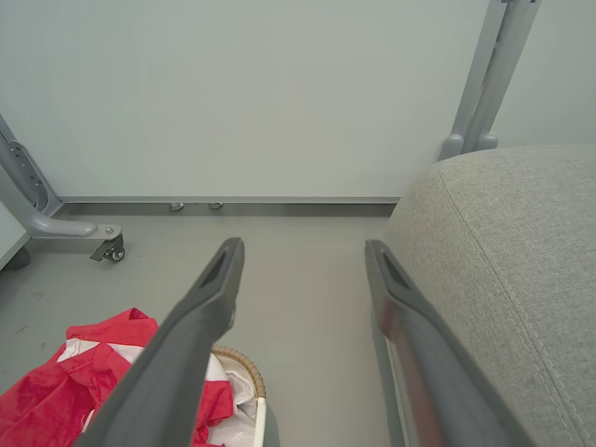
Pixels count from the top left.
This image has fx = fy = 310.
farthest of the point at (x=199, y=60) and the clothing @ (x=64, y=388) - the point at (x=199, y=60)
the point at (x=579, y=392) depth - 6.8 inches
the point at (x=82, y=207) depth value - 33.7 inches
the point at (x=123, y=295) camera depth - 24.7 inches
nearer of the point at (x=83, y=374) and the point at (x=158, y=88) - the point at (x=83, y=374)
